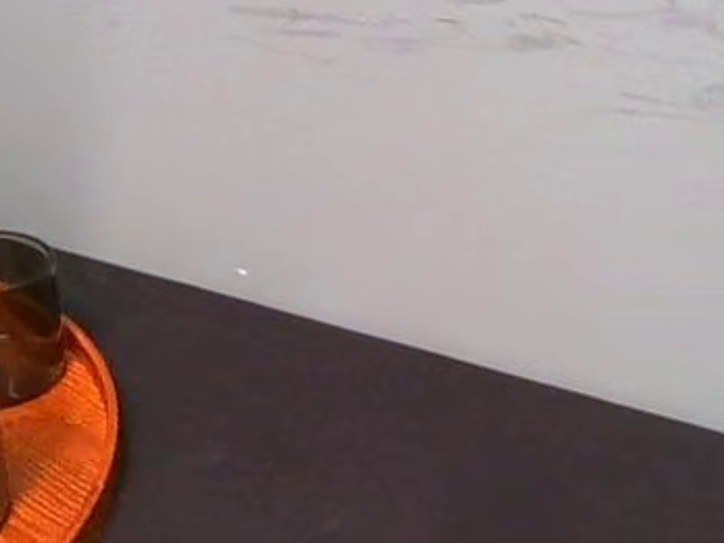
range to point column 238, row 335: 446 millimetres
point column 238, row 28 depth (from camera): 436 millimetres
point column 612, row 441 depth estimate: 388 millimetres
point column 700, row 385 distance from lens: 411 millimetres
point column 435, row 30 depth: 400 millimetres
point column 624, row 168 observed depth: 391 millimetres
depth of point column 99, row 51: 470 millimetres
